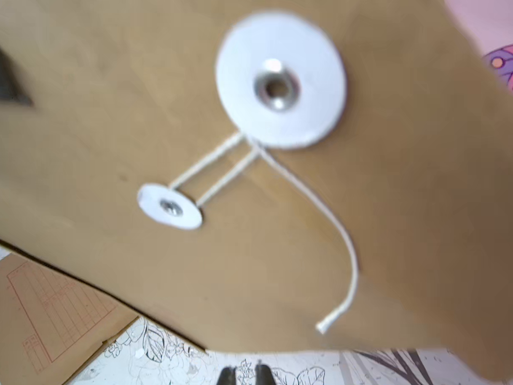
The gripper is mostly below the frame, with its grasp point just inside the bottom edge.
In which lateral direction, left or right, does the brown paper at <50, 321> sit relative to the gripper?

Left

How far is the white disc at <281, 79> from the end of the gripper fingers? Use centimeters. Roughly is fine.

Approx. 9 centimetres

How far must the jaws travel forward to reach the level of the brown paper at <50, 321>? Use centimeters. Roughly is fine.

Approx. 23 centimetres

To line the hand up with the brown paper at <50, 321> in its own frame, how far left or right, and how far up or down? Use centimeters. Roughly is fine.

Left 27 centimetres, then down 20 centimetres

